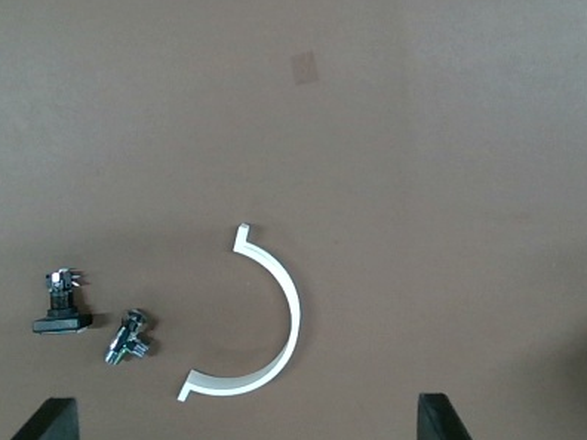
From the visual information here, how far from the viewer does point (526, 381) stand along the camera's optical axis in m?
0.594

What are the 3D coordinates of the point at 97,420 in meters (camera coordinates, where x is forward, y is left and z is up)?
(0.628, 0.213, -0.216)

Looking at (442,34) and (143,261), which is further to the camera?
(143,261)

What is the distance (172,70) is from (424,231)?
0.297m

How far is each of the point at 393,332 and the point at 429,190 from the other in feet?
0.491

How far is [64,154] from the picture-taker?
581mm

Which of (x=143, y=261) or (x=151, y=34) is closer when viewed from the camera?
(x=151, y=34)

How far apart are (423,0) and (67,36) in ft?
1.149

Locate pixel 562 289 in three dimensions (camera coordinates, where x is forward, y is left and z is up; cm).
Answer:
(57.6, -26.8, -6.9)

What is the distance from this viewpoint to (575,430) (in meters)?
0.600

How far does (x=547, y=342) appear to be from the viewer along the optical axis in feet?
1.922

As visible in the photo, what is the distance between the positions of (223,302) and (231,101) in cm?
20.6

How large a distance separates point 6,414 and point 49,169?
277 millimetres

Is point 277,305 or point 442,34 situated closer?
point 442,34

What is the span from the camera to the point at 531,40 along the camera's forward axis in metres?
0.536

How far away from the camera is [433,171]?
0.563m

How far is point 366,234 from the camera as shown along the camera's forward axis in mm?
577

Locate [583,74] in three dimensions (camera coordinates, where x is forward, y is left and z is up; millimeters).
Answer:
(539, -275, 138)

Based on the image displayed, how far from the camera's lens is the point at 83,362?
2.027ft

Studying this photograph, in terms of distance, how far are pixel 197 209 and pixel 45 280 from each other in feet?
0.598

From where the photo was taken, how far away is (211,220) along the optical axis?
58.4cm
